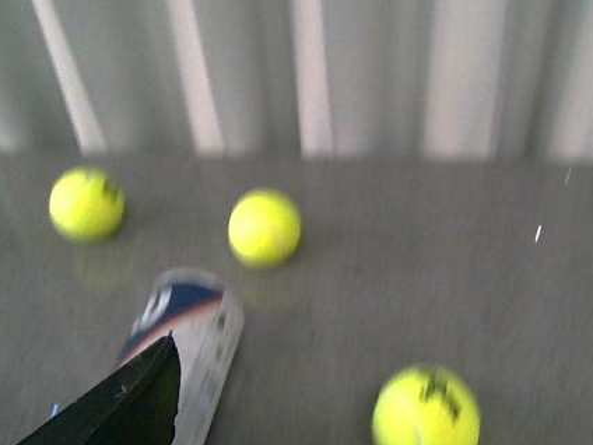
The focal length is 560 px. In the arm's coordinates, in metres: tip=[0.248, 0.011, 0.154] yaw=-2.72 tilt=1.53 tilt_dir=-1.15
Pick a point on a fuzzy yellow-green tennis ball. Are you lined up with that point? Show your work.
Fuzzy yellow-green tennis ball: at (427, 419)
Going straight down, the gripper lands: below the image
Offset right in the image: about 0.026 m
Offset up in the image: about 0.144 m
Image right, in the arm's axes = (cos(yaw), sin(yaw)) = (cos(-2.72), sin(-2.72)) = (-0.912, -0.409)
Image up, in the arm's axes = (-sin(yaw), cos(yaw)) = (0.409, -0.912)
Move = offset right * image right + offset up * image up = 0.026 * (-0.912, -0.409) + 0.144 * (0.409, -0.912) = (0.035, -0.142) m
Target = tip + move = (0.248, 0.011) + (0.035, -0.142) = (0.283, -0.131) m
Length of the move = sqrt(0.035^2 + (-0.142)^2) = 0.146 m
Lined up (within 0.02 m)? 0.146 >= 0.02, so no
